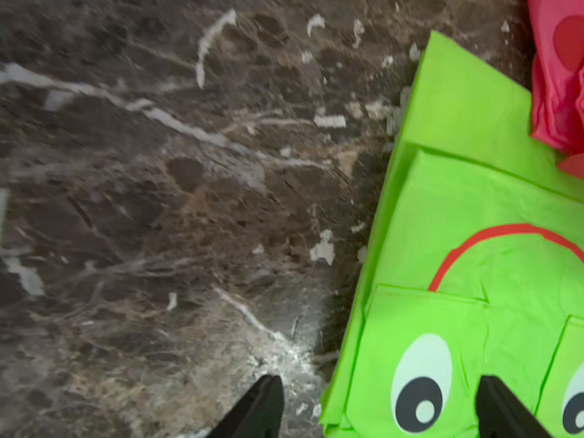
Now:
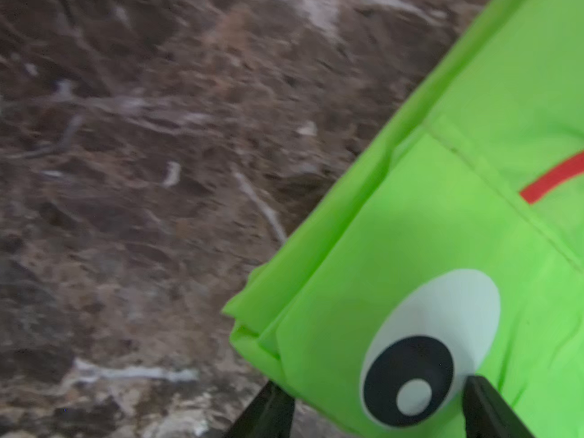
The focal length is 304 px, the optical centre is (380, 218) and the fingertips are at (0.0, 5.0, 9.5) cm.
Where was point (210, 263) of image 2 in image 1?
[208, 351]
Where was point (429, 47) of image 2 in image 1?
[325, 182]
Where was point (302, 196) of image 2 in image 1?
[262, 291]
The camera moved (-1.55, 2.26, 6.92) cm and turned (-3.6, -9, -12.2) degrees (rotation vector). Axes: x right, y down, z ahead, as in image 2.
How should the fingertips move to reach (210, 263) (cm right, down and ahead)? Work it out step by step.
Match in image 1: (208, 351)
Lens distortion: small
With the camera's turn undone = (208, 351) rotated by (3.6, 9, 12.2) degrees = (249, 289)
Parallax in x = 249 - 210 = 39 px
Pixels from centre = 249 - 380 = -131 px
Depth = (focal length × move right - pixels from centre × move ahead) / parallax = (304 × (-1.55) - (-131) × 6.92) / 39 = (-471.2 - (-906.52)) / 39 = 435.32 / 39 = 11.2 cm
Right of the camera ≈ -6.3 cm
Down from the camera ≈ 1.5 cm
Offset = (right, down, depth) - fingertips = (-6.3, 1.5, 11.2) - (0.0, 5.0, 9.5) = (-6.3, -3.5, 1.7) cm
Between the fingers? no
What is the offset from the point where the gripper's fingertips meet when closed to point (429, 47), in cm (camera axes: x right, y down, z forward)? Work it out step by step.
Match in image 1: (325, 182)
Lens distortion: small
With the camera's turn undone = (325, 182) rotated by (3.6, 9, 12.2) degrees = (383, 157)
Parallax in y = 157 - 47 = 110 px
Pixels from centre = 157 - 218 = -61 px
Depth = (focal length × move down - pixels from centre × move ahead) / parallax = (304 × 2.26 - (-61) × 6.92) / 110 = (687.04 - (-422.12)) / 110 = 1109.16 / 110 = 10.1 cm
Right of the camera ≈ 1.6 cm
Down from the camera ≈ -5.3 cm
Offset = (right, down, depth) - fingertips = (1.6, -5.3, 10.1) - (0.0, 5.0, 9.5) = (1.6, -10.3, 0.6) cm
Between the fingers? no
